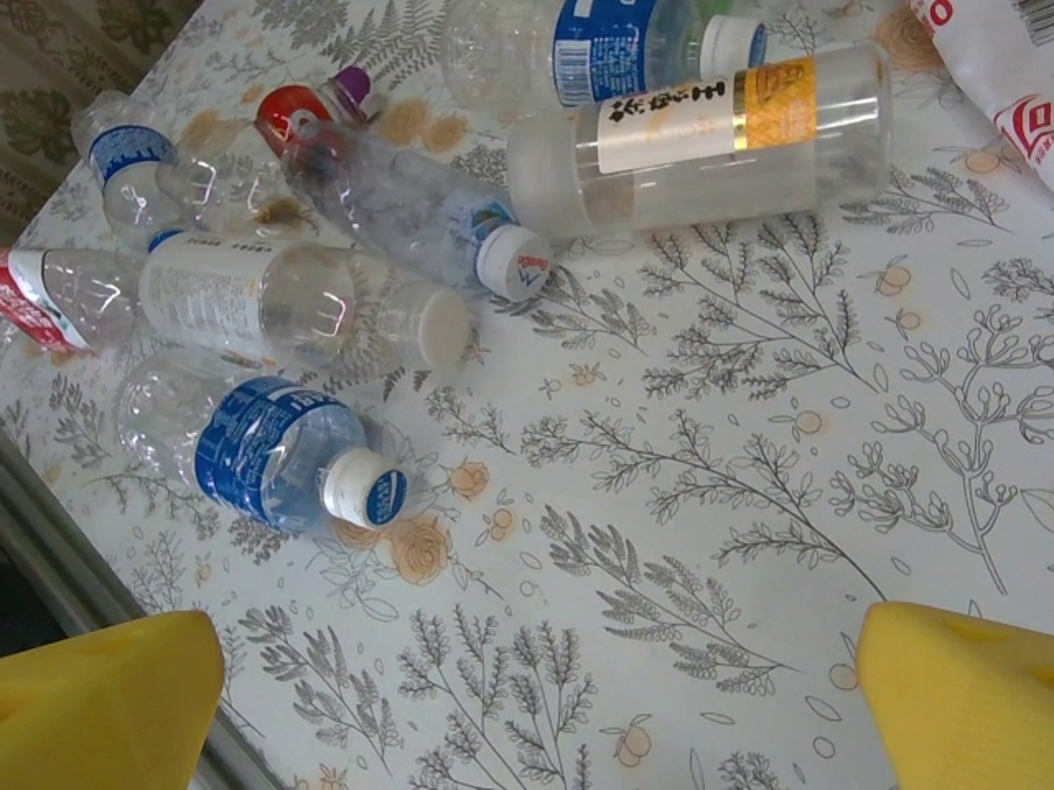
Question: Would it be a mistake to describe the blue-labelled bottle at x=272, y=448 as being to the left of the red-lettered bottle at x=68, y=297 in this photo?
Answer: Yes

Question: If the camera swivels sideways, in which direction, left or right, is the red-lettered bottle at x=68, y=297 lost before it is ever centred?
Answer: Right

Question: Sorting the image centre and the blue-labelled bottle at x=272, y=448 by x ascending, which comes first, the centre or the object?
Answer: The object

